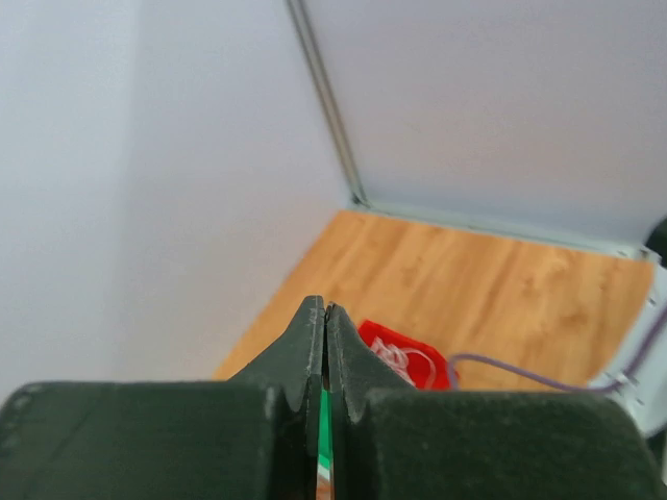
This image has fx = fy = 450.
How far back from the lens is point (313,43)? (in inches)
That's 37 in.
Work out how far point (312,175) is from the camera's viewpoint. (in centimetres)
Its depth is about 106 cm.
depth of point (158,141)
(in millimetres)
Somewhere near 723 mm.
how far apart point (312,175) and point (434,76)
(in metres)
approx 0.35 m
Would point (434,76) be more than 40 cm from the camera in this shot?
yes
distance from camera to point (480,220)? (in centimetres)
I'd say 105 cm.
